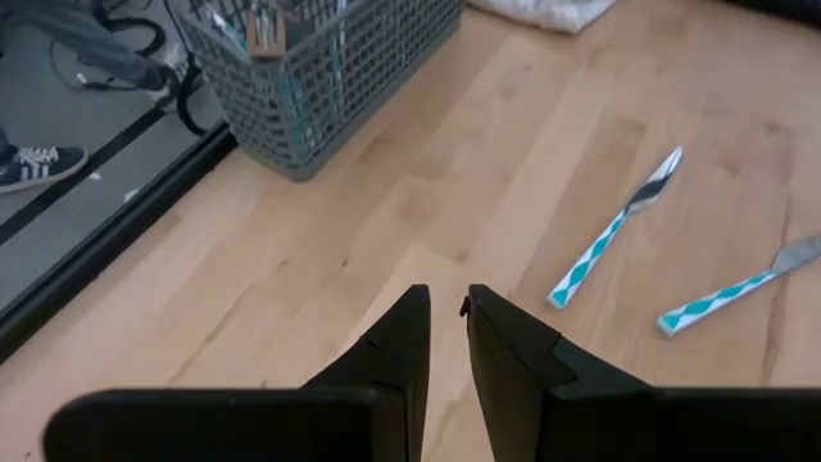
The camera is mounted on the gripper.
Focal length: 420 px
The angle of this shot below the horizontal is 59°.
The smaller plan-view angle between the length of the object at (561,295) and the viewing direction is 44°.
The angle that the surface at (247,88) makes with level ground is 90°.
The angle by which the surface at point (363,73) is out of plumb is 1°.
